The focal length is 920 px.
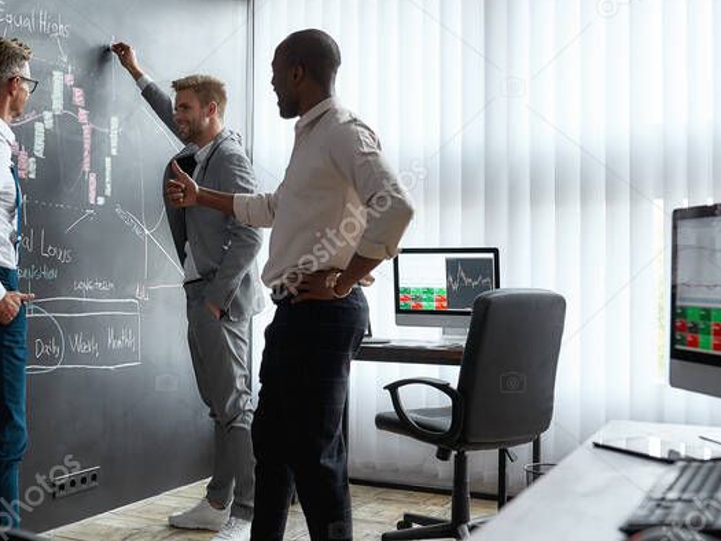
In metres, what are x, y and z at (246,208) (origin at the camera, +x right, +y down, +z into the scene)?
(-0.35, -0.19, 2.76)

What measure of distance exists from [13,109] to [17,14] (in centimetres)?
66

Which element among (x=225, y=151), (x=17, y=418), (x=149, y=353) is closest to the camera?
(x=17, y=418)

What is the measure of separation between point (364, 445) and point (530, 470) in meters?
0.85

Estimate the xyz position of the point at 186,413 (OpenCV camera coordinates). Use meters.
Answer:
(-0.80, 0.66, 4.13)

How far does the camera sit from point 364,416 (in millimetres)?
4374

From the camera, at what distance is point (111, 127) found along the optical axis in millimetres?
3632

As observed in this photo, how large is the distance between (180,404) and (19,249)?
4.08 feet

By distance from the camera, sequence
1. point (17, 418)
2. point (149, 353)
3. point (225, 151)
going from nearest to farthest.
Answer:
1. point (17, 418)
2. point (225, 151)
3. point (149, 353)

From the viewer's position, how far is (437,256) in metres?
3.98

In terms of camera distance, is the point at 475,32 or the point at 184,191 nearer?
the point at 184,191

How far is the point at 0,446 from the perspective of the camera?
2.47 m

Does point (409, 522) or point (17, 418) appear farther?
point (409, 522)

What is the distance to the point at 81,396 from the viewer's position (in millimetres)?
3436

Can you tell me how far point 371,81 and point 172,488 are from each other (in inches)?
82.9

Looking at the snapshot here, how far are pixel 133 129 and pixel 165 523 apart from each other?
5.28 ft

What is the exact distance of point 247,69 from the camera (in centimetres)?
465

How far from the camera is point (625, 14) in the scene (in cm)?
403

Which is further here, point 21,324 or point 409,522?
point 409,522

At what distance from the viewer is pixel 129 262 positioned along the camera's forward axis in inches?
147

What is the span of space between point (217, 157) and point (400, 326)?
4.21ft

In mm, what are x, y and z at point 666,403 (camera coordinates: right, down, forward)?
(1253, 549, 3919)

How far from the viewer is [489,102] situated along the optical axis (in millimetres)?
4212
